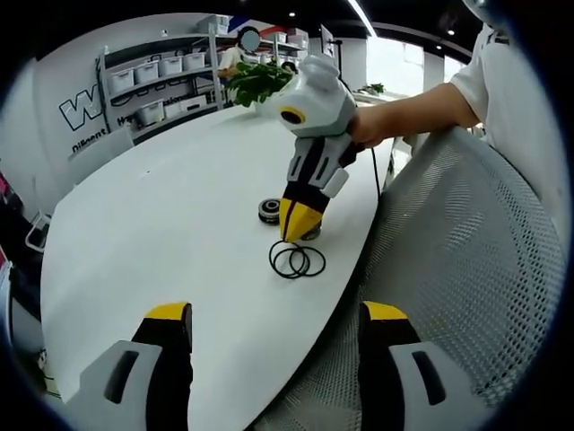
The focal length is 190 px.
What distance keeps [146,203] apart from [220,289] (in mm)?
295

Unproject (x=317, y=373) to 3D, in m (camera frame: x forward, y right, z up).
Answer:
(0.134, 0.032, -0.147)

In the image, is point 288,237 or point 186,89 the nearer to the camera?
point 288,237

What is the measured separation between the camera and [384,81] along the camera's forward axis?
11.661ft

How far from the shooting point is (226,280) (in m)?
0.21

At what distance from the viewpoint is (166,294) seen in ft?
0.63

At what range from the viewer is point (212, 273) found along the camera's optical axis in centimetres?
21.8

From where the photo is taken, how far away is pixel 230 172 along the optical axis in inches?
15.92

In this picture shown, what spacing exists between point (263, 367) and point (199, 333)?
0.08 m

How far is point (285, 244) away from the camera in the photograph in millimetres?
249

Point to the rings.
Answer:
(296, 260)

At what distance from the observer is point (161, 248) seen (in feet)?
0.82

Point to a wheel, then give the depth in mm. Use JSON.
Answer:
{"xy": [270, 211], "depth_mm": 271}

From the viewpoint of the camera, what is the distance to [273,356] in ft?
0.48

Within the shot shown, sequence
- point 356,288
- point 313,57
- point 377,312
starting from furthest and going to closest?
point 356,288 > point 313,57 > point 377,312

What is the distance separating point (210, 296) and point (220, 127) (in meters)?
0.79

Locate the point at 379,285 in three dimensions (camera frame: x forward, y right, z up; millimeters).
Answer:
(192, 113, -77)

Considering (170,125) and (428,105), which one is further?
(170,125)

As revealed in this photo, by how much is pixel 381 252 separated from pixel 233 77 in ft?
3.12
